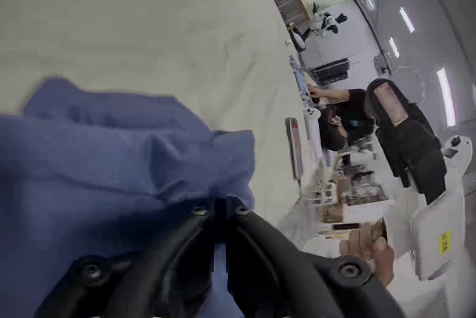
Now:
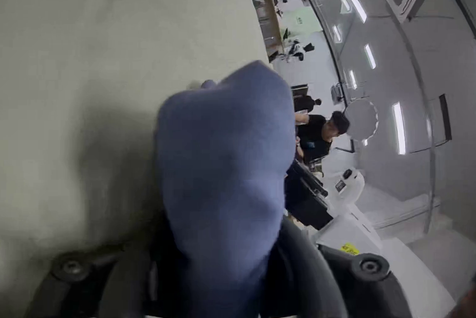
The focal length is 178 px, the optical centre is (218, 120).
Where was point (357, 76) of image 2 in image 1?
[397, 42]
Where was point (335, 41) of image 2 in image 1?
[368, 8]
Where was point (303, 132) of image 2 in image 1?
[342, 111]
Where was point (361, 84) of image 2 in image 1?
[403, 50]
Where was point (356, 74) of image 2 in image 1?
[397, 41]
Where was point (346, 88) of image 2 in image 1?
[389, 57]
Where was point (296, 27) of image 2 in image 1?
out of view
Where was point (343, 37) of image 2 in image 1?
[375, 3]
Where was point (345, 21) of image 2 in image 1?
out of view
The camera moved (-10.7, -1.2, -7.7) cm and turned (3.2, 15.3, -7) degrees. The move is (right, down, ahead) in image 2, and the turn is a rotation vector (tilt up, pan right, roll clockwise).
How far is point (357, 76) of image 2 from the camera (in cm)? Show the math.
Same point in image 1: (397, 42)
Lens distortion: too large to triangulate
Estimated depth ≈ 559.2 cm
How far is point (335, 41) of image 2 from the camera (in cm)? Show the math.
Same point in image 1: (368, 8)
Lens distortion: too large to triangulate
Estimated depth ≈ 630.5 cm
